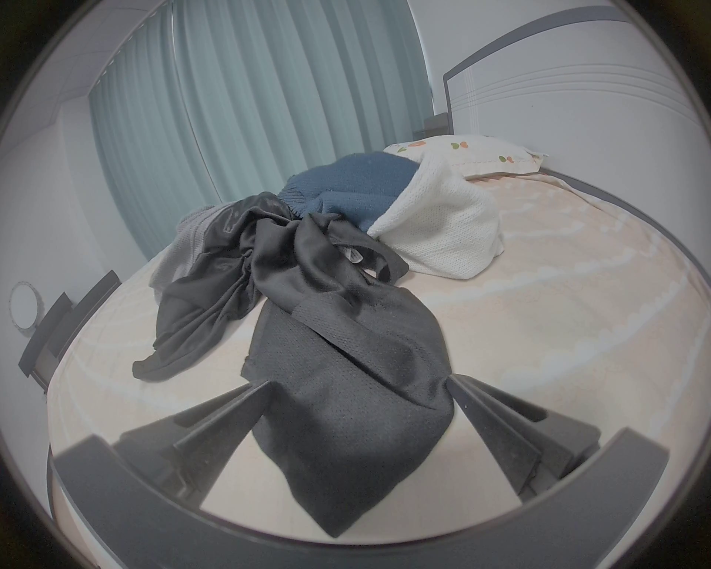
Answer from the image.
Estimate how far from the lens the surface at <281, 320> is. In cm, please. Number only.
12.7
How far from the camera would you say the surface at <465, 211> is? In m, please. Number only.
0.128
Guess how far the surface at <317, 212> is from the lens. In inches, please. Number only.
7.8
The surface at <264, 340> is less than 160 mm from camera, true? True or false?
True
